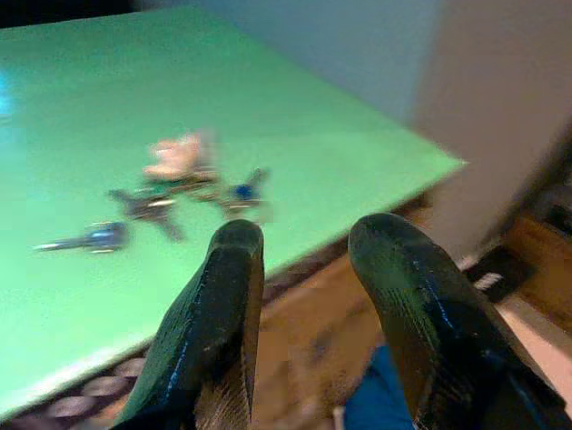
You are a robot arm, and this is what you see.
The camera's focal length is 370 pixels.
Input: Give me the depth of point (73, 121). Use metres. Leave out the unit.
Output: 0.358
Input: Tell me how far into the scene point (93, 211) sits, measured from the camera. Use metres. Leave out the unit.
Output: 0.271
Input: Is point (212, 102) out past 0.6 m from the camera? Write 1 for yes and 0 for no.
Output: 0
Input: Identify the one closer to the camera: point (357, 165) or point (28, 353).
Output: point (28, 353)
Input: I need to know which of point (310, 87) and point (185, 170) is farther from the camera.
Output: point (310, 87)
